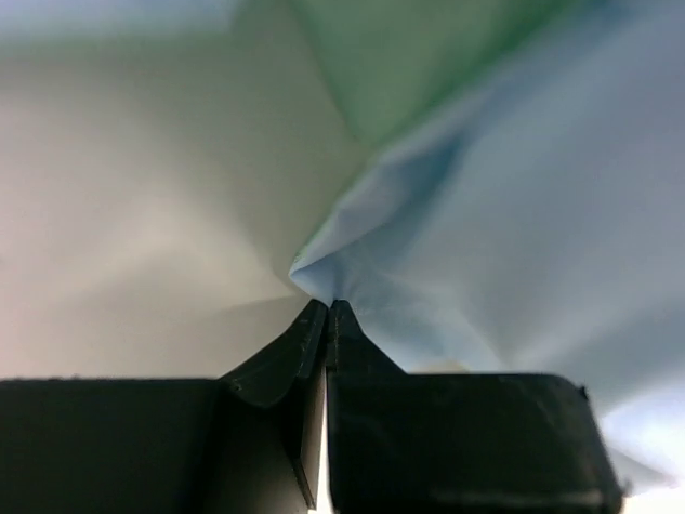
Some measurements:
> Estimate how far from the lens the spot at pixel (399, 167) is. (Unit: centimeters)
About 14.2 cm.
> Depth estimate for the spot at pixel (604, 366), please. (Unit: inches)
Maybe 7.0 in.
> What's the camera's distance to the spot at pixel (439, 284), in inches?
Looks like 6.3 in.
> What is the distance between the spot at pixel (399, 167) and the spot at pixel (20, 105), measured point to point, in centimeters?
About 10.6 cm.
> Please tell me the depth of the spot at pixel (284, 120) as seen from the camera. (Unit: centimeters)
Depth: 13.2 cm.
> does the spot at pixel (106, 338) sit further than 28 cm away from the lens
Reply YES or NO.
NO
